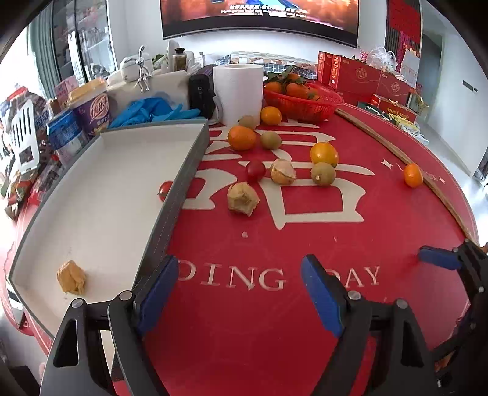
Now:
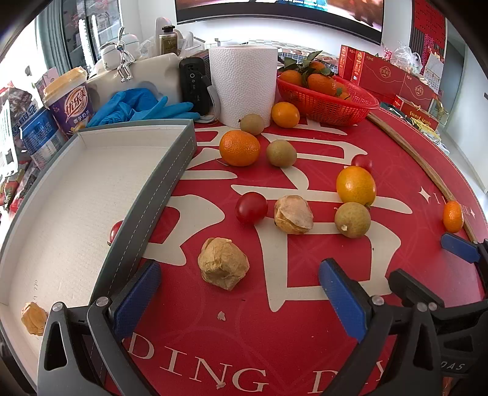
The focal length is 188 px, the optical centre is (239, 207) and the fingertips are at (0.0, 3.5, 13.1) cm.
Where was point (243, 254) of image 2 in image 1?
[255, 192]
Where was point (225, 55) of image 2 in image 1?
[226, 73]
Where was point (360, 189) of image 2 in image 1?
[326, 155]
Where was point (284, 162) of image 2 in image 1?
[273, 145]
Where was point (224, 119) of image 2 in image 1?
[225, 121]
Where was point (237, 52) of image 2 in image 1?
[235, 71]
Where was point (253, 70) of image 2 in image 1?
[247, 84]
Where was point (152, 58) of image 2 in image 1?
[168, 74]
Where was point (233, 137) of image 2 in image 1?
[238, 130]
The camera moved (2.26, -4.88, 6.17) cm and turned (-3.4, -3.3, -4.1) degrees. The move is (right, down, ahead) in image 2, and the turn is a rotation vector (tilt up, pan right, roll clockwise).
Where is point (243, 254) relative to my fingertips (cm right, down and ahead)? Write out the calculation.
Same point in image 1: (255, 192)
Lens distortion: small
With the camera's turn undone = (255, 192) rotated by (3.4, 3.3, 4.1) degrees = (268, 182)
Shift in y = 182 − 254 = -72 px
Pixels from centre = 182 − 207 = -25 px
Depth = (focal length × move down − pixels from centre × move ahead) ÷ shift = (188 × (-4.88) − (-25) × 6.17) ÷ (-72) = (-917.44 − (-154.25)) ÷ (-72) = -763.19 ÷ (-72) = 10.6 cm
Right of the camera = (x − centre x) × depth ÷ focal length = (243 − 239) × 10.6 ÷ 188 = 0.2 cm
Down from the camera = (y − centre y) × depth ÷ focal length = (254 − 207) × 10.6 ÷ 188 = 2.6 cm
Offset = (right, down, depth) − fingertips = (0.2, 2.6, 10.6) − (0.0, 3.5, 13.1) = (0.2, -0.9, -2.5) cm
Between the fingers? maybe
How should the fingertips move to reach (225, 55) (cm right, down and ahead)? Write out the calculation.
Same point in image 1: (226, 73)
Lens distortion: too large to triangulate
Depth ≈ 14.0 cm
Right of the camera ≈ -1.4 cm
Down from the camera ≈ -15.1 cm
Offset = (right, down, depth) − fingertips = (-1.4, -15.1, 14.0) − (0.0, 3.5, 13.1) = (-1.4, -18.6, 0.9) cm
Between the fingers? no
